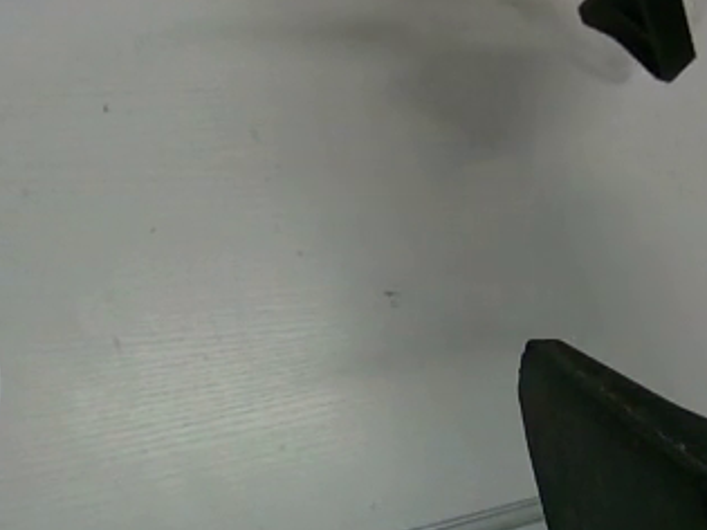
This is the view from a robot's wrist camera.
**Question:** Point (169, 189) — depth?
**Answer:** Around 413 millimeters.

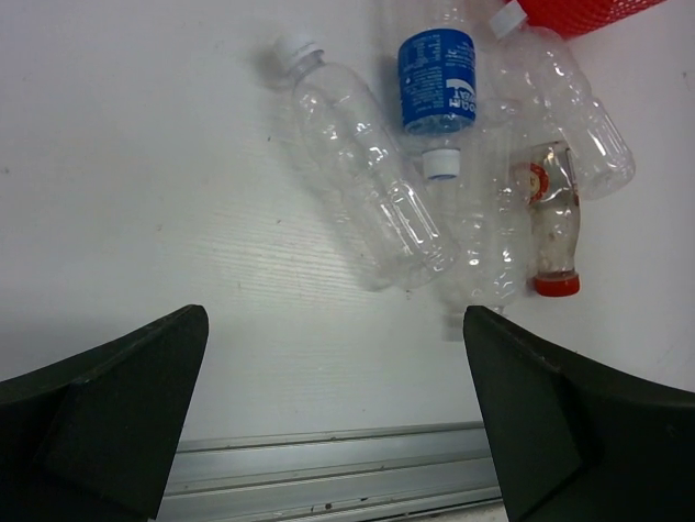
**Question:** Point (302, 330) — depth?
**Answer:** Around 325 millimeters.

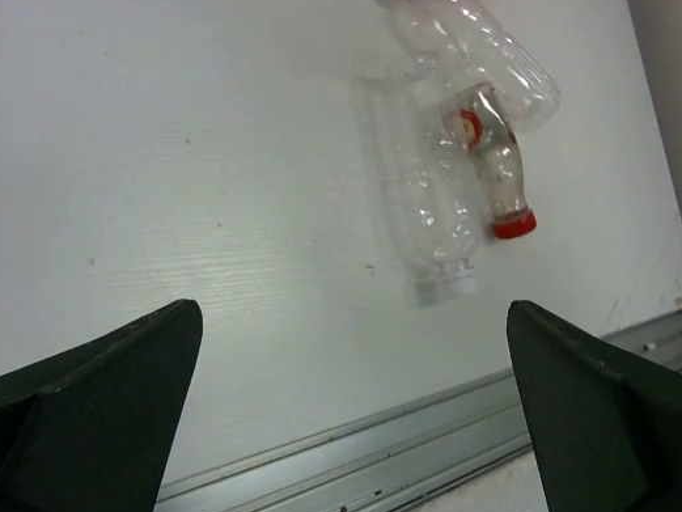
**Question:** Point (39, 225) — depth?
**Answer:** Around 311 millimeters.

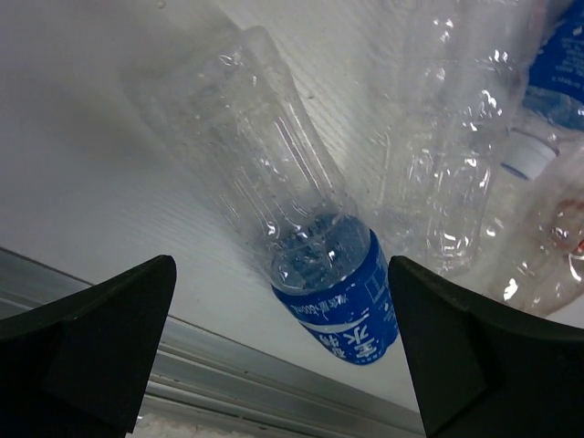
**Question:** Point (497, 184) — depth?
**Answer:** Around 270 millimeters.

